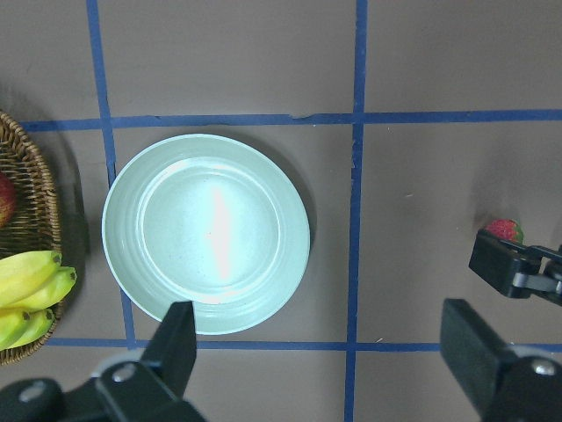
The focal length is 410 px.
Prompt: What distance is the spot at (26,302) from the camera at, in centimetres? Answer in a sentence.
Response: The z-distance from the camera to the spot at (26,302) is 36.1 cm.

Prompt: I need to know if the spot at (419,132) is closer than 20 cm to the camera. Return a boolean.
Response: False

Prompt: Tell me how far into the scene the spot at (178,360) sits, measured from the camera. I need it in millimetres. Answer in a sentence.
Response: The spot at (178,360) appears at a camera distance of 124 mm.

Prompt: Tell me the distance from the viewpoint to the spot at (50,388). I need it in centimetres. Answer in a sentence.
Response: The z-distance from the camera to the spot at (50,388) is 9.5 cm.

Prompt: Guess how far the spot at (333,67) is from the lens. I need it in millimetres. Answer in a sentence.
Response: The depth of the spot at (333,67) is 371 mm.

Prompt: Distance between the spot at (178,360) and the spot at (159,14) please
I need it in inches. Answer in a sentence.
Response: The estimated distance from the spot at (159,14) to the spot at (178,360) is 13.3 in.

